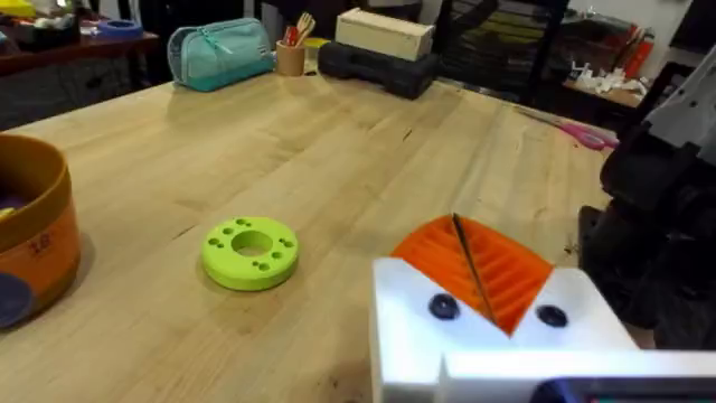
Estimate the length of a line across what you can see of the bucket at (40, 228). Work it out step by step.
Physical size ~ 13.6 cm
Edge pixels: (40, 140), (40, 311)
Size in the image = 311 - 140 = 171 px
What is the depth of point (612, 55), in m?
1.759
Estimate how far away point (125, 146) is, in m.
0.528
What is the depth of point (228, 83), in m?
0.755
